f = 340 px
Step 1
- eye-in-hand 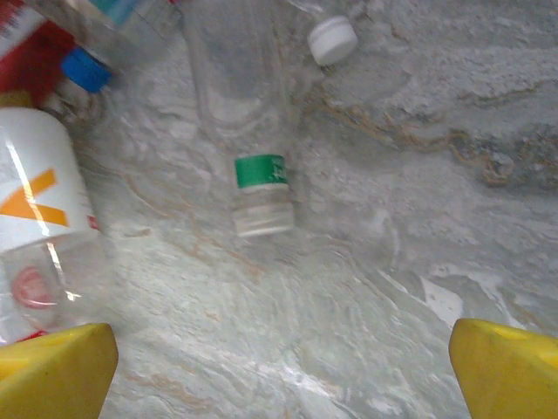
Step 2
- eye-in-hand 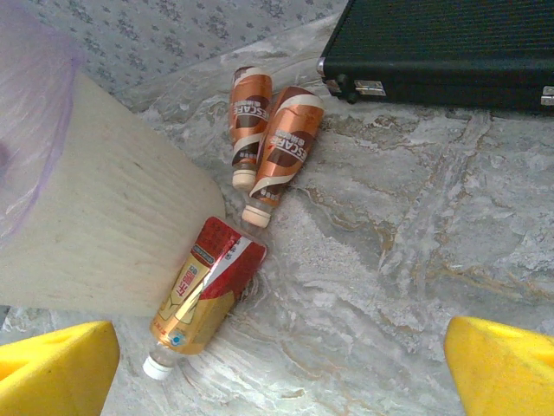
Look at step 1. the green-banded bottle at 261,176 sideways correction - 0.012 meters left
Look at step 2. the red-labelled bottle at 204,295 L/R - Left
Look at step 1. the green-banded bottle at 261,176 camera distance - 0.214 meters
